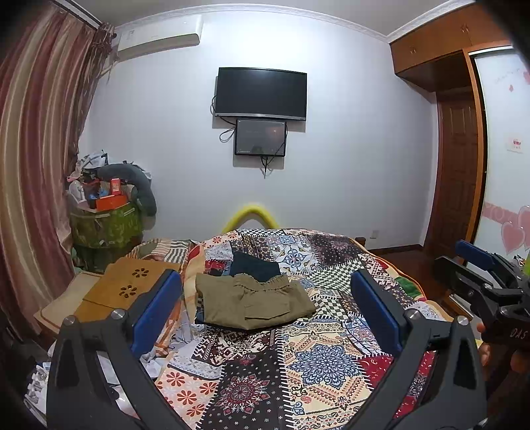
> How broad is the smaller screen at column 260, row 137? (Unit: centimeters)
39.1 cm
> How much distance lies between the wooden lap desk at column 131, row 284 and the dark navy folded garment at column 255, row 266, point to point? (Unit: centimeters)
50.8 cm
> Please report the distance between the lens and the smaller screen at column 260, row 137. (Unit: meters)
1.516 m
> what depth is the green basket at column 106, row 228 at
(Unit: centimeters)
116.5 cm
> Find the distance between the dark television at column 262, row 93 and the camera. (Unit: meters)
1.418 m
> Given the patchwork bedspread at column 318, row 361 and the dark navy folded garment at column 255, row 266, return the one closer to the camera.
the patchwork bedspread
